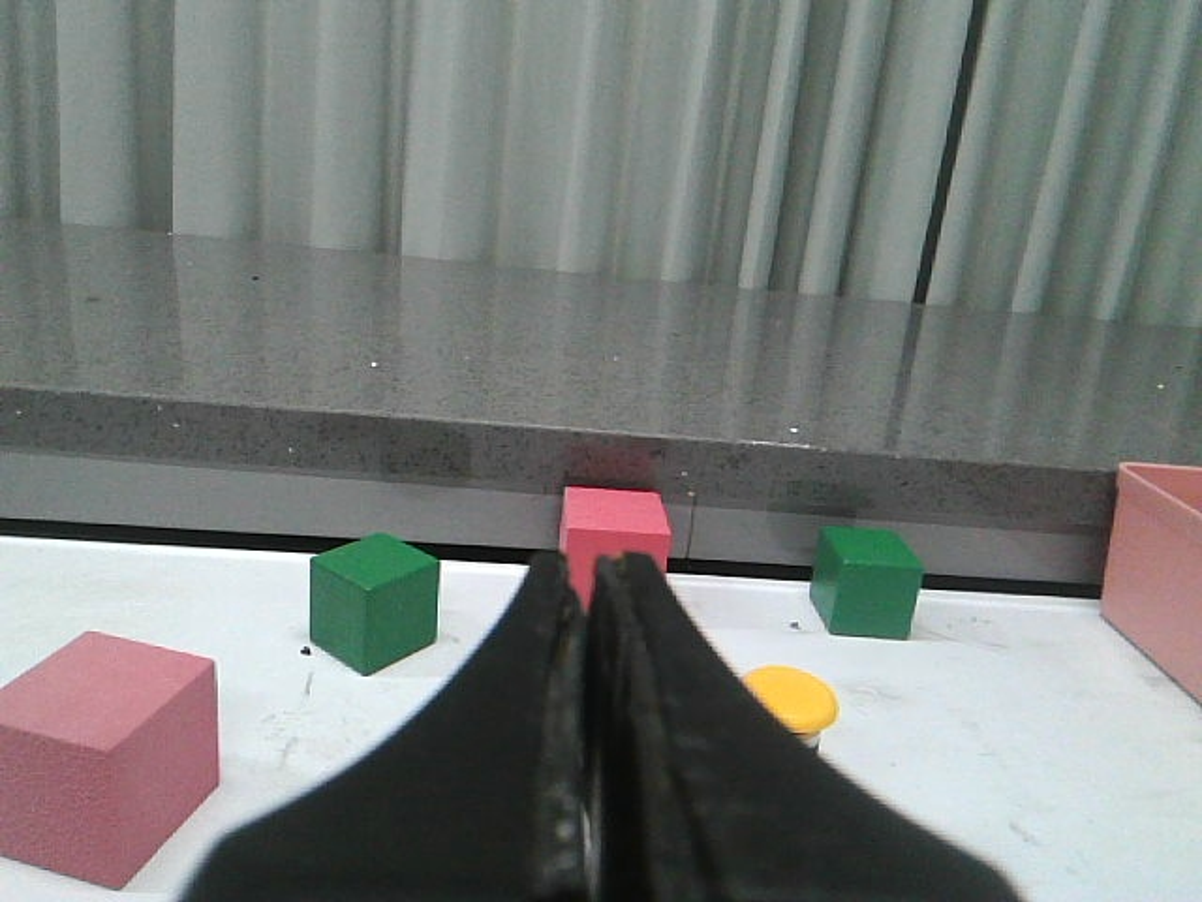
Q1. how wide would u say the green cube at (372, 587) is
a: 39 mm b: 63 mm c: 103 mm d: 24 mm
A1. b

